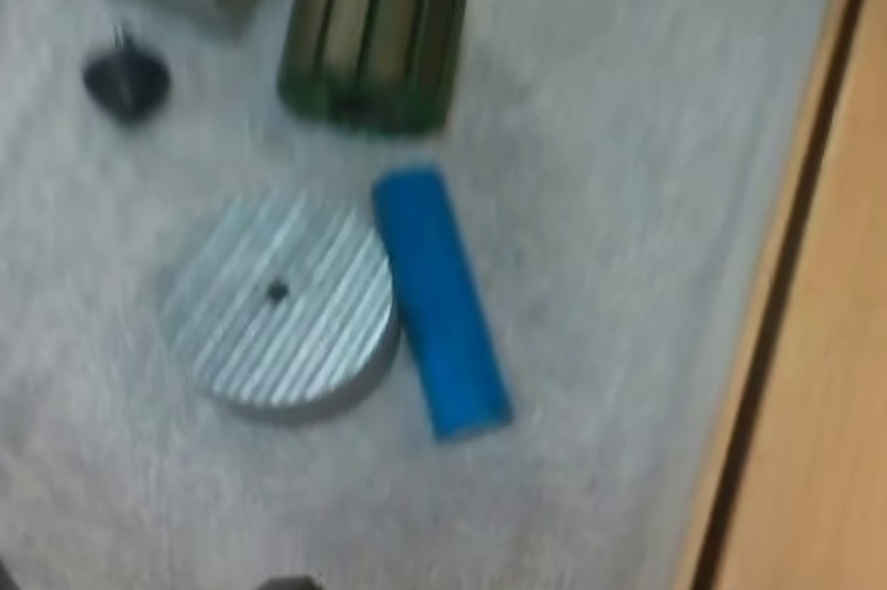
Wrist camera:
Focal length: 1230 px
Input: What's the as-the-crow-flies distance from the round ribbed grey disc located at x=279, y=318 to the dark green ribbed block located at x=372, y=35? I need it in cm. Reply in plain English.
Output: roughly 6.7 cm
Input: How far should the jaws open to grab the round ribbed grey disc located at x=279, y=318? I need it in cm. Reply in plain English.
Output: 4.6 cm wide.
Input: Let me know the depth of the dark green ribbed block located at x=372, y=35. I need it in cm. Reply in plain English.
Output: It's about 27.3 cm away.
